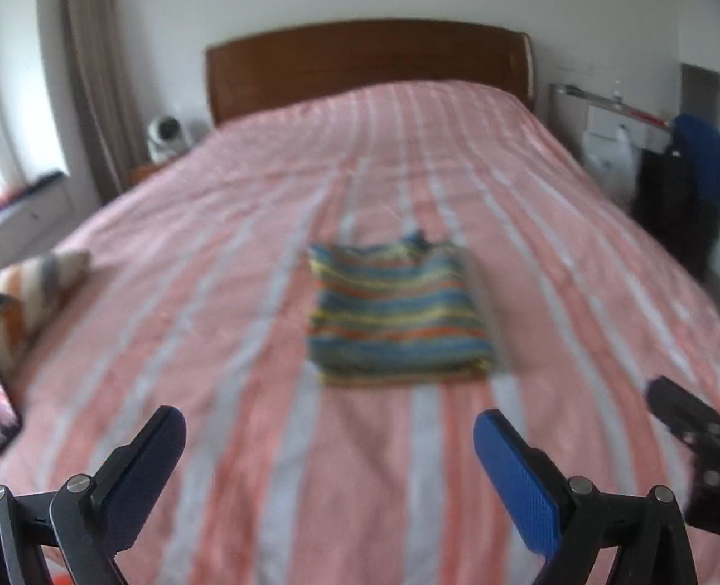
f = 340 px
Operator: Guess how far point [208, 165] is from the lens.
A. 63.0 centimeters B. 158.5 centimeters C. 99.9 centimeters D. 39.7 centimeters
Robot: C
Operator: From the camera's point of view, is point [182, 53] or point [250, 381] farther away?
A. point [182, 53] B. point [250, 381]
Robot: A
Operator: Depth to point [597, 309], please.
A. 39.5 centimeters B. 25.5 centimeters
Robot: A
Operator: Which one is closer up, point [419, 360] or point [175, 44]?
A. point [419, 360] B. point [175, 44]
Robot: A
Operator: distance from camera to point [261, 371]?
A. 96.8 centimeters B. 19.8 centimeters C. 57.0 centimeters D. 33.6 centimeters
Robot: D
Operator: I'd like to know the distance between point [261, 371] and point [250, 381].
A. 1.6 centimeters B. 3.3 centimeters
Robot: A
